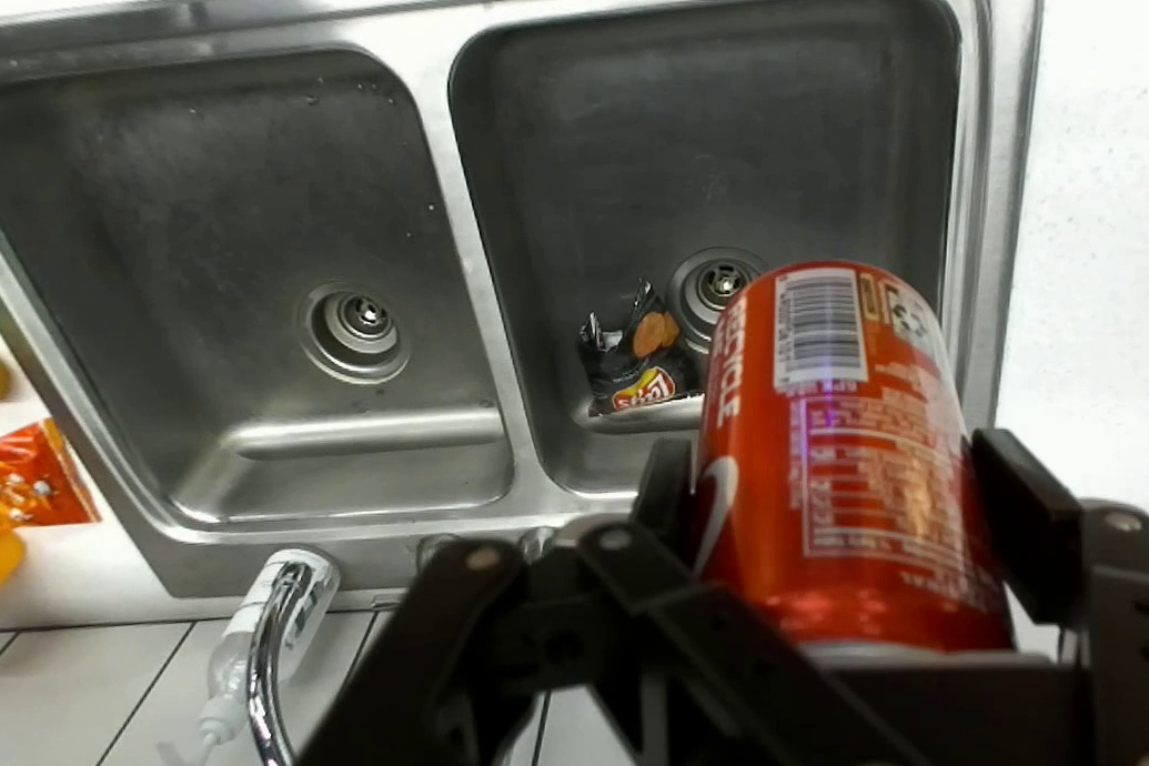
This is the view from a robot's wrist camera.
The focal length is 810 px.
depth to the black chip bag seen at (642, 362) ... 77.0cm
